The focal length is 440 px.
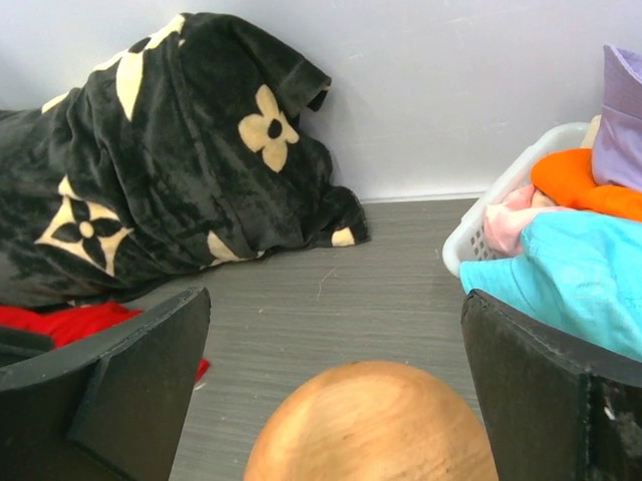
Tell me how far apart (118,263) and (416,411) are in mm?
535

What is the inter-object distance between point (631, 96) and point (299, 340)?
0.412 m

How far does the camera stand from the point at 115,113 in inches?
20.15

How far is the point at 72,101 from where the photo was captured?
0.573m

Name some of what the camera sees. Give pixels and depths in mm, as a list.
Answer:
- wooden hat stand (372, 426): 189 mm

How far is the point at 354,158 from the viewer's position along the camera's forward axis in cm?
65.4

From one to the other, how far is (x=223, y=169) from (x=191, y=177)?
39 mm

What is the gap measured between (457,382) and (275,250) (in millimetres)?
335

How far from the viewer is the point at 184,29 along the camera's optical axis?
1.649 ft

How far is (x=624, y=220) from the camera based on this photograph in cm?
30.3

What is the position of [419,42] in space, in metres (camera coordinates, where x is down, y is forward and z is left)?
(-0.235, 0.510, -0.118)

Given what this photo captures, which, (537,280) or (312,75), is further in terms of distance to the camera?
(312,75)

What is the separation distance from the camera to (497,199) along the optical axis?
44.6 cm

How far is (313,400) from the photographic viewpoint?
214 millimetres

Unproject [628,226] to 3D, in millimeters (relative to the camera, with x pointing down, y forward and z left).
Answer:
(-10, 296, -219)

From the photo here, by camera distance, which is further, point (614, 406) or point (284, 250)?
point (284, 250)

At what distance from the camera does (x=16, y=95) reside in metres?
0.751

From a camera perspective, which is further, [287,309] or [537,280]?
[287,309]
